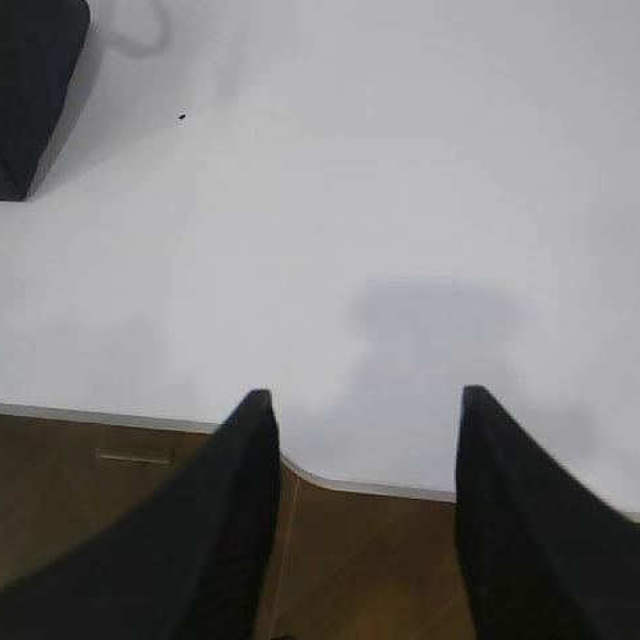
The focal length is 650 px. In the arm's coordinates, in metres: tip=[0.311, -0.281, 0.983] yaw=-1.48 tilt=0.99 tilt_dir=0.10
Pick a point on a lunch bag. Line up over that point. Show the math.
Lunch bag: pixel (8, 94)
Where the gripper would land: (363, 600)
Gap right in the image ≈ -0.227 m
Gap up in the image ≈ 0.302 m
Image right, in the arm's axes = (cos(yaw), sin(yaw)) = (cos(-1.48), sin(-1.48)) = (0.091, -0.996)
Image up, in the arm's axes = (-sin(yaw), cos(yaw)) = (0.996, 0.091)
Move = gap right × image right + gap up × image up = -0.227 × (0.091, -0.996) + 0.302 × (0.996, 0.091) = (0.280, 0.254) m
Goal = tip + move = (0.311, -0.281) + (0.280, 0.254) = (0.591, -0.027) m
Length of the move = √(0.280² + 0.254²) = 0.378 m
Lined up to begin with (within 0.02 m)? 0.378 ≥ 0.02, so no
